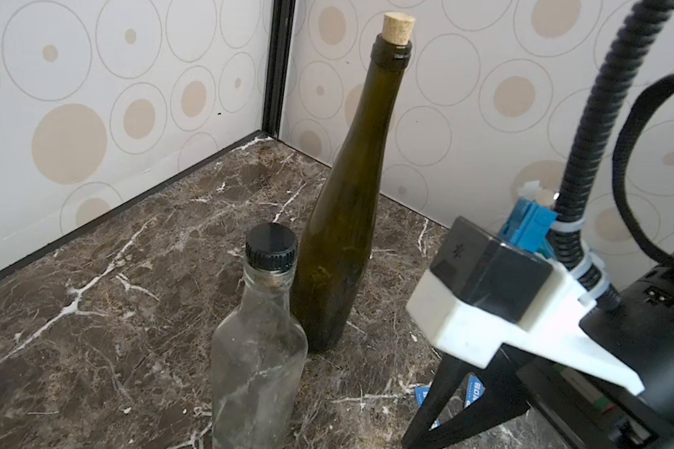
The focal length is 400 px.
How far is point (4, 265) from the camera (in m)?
0.527
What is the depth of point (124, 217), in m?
0.599
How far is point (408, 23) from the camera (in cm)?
28.4
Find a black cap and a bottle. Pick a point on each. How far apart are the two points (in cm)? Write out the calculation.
Black cap: at (271, 240), depth ≈ 21.6 cm
Bottle: at (259, 338), depth ≈ 25.3 cm
Difference in the image plane ≈ 5.7 cm
Depth difference = 25.3 - 21.6 = 3.7 cm
Distance = √(difference in the image plane² + depth difference²) = √(5.7² + 3.7²) = 6.8 cm
